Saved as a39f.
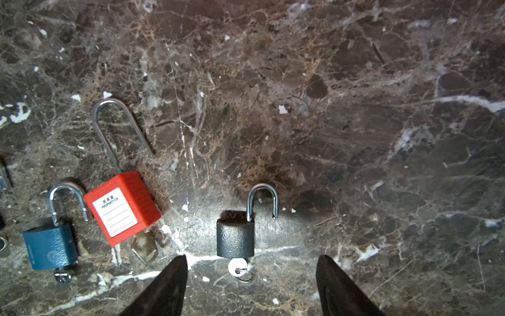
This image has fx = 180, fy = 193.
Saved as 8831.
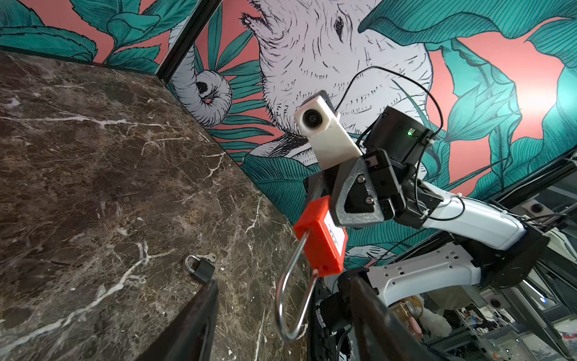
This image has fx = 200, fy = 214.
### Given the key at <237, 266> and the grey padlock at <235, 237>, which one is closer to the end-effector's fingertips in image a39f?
The grey padlock

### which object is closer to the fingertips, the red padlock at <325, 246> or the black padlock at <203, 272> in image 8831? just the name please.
The red padlock

